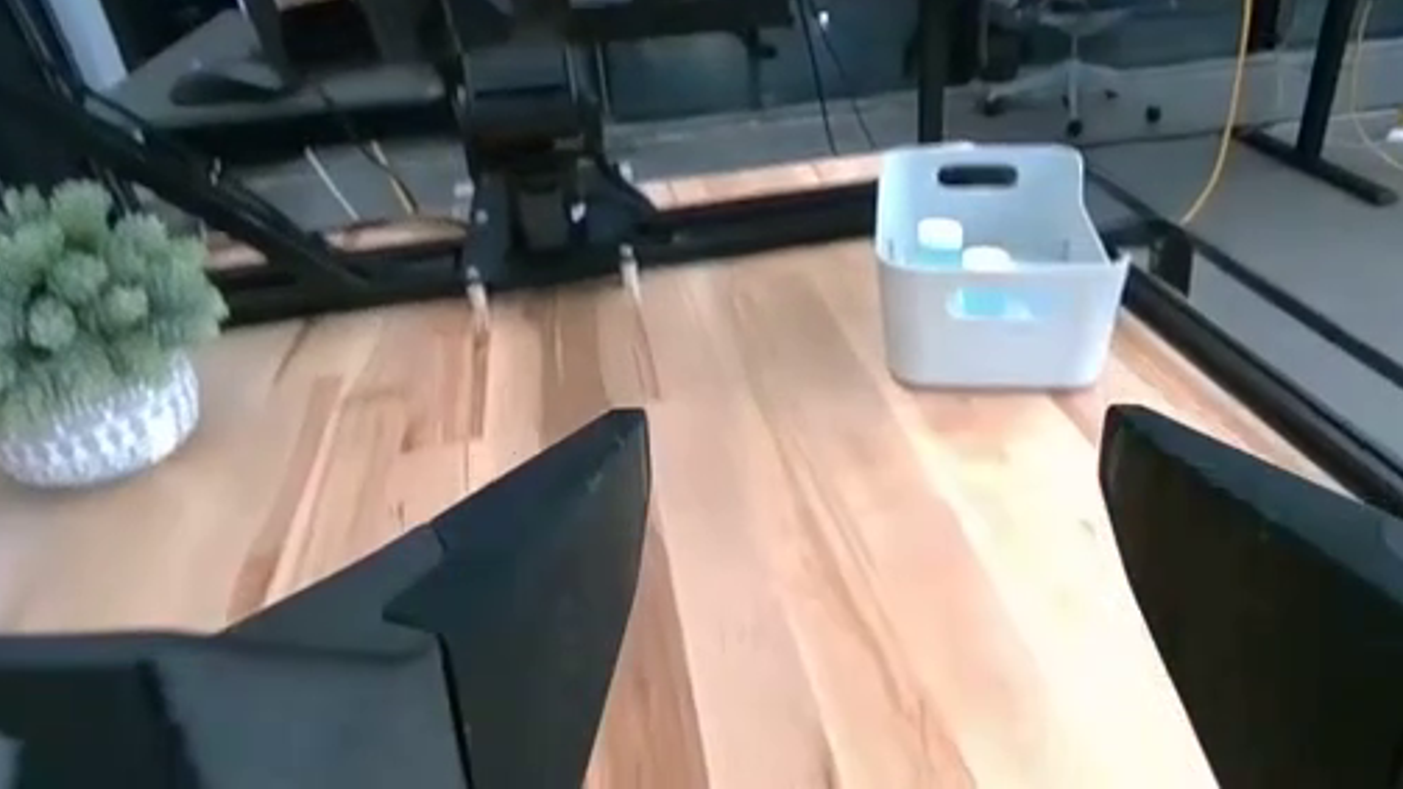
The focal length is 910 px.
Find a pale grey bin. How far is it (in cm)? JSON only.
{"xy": [999, 274], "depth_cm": 48.1}
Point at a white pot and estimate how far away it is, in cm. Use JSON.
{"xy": [87, 422], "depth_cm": 44.0}
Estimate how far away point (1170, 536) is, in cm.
8.9
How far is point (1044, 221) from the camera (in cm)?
64.1
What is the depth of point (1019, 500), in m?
0.437
